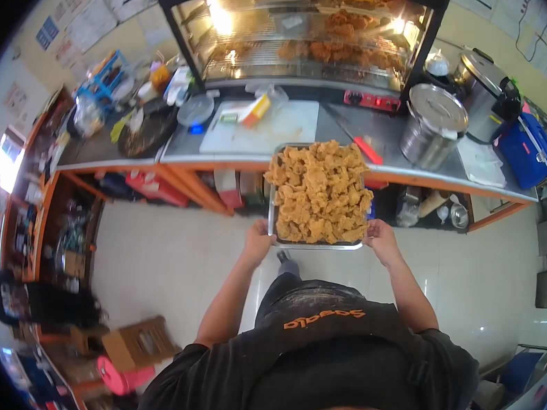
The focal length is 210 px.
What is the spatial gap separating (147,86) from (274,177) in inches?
39.27

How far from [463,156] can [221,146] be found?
3.344ft

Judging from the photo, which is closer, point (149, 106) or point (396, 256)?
point (396, 256)

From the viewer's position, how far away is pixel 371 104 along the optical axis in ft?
2.36

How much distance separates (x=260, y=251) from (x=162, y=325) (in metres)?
1.55

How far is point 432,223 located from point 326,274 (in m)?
0.89

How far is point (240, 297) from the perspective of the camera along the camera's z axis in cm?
43.1

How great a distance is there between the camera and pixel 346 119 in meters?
0.77

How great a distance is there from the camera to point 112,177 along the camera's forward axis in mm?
1492

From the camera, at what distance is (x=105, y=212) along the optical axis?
1.90 m

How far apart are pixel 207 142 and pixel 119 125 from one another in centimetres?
71.8

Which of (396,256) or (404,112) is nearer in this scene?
(396,256)

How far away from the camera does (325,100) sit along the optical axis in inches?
30.99

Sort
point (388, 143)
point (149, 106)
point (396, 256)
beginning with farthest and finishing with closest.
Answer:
point (149, 106), point (388, 143), point (396, 256)

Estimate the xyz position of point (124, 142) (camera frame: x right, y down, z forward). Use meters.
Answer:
(-0.773, -0.318, 0.866)

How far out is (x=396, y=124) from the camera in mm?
752

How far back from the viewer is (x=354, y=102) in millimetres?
723

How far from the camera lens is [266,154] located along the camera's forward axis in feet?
2.51

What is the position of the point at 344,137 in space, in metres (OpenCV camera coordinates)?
(0.268, -0.261, 0.757)

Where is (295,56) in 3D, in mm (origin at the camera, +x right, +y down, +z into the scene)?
(73, -586, 687)

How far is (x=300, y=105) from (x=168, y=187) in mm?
916

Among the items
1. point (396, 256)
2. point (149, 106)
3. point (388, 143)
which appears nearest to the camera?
point (396, 256)
